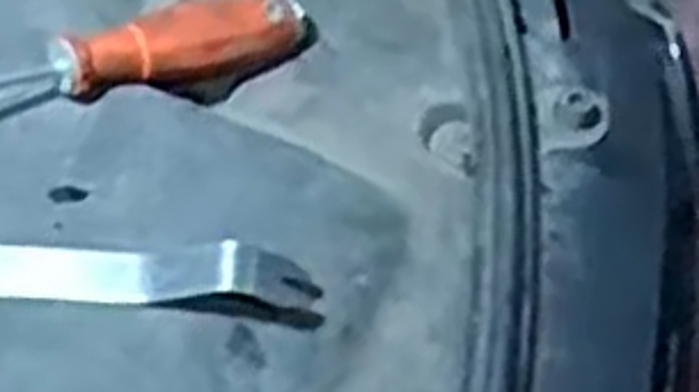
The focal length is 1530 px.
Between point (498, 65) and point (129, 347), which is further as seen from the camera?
point (498, 65)

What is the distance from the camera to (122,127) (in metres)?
0.64

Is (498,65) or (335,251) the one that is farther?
(498,65)

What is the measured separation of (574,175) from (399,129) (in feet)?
0.28

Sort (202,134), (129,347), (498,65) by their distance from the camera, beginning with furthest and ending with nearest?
(498,65), (202,134), (129,347)

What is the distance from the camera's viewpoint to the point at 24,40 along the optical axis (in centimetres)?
65.5

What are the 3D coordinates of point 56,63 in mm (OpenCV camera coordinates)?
(-124, -56, 637)

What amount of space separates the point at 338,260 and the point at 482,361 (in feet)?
0.23

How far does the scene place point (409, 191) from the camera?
67.2 centimetres

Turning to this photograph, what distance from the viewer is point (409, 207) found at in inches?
26.19

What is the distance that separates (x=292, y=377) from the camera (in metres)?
0.59

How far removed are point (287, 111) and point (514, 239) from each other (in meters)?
0.11

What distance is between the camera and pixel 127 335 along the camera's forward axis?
1.899 ft

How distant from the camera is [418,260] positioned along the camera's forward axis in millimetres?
642

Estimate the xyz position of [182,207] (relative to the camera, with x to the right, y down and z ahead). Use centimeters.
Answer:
(-6.7, 0.5, 61.2)

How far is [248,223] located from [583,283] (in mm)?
156

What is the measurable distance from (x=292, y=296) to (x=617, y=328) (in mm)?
155

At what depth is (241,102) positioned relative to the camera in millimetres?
672

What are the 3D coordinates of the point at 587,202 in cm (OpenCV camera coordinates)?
(10.8, 0.3, 70.0)

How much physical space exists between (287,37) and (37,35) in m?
0.11

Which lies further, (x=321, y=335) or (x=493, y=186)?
(x=493, y=186)

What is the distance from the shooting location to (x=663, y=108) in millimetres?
753

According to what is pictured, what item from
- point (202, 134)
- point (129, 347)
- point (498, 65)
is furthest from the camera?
point (498, 65)
